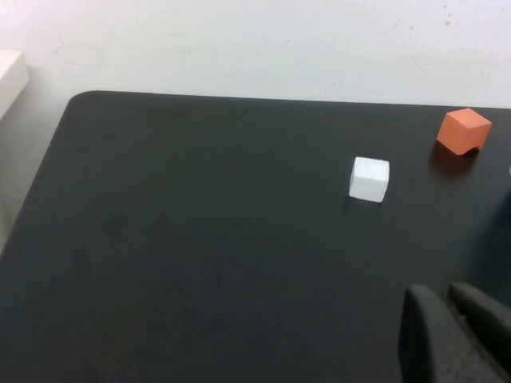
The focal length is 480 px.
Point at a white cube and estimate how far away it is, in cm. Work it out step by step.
Location: (370, 175)
Edge pixels: (366, 199), (373, 159)
Apparent span = √((373 − 366)² + (199 − 159)²) = 41 px
True span ≈ 4.1 cm
Depth = focal length × true span ÷ apparent span = 480 × 4.1 ÷ 41 = 48.0 cm
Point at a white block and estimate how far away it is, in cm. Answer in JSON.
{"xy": [13, 67], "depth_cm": 50.8}
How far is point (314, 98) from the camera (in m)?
0.633
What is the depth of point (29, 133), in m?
0.629
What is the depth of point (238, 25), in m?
0.562
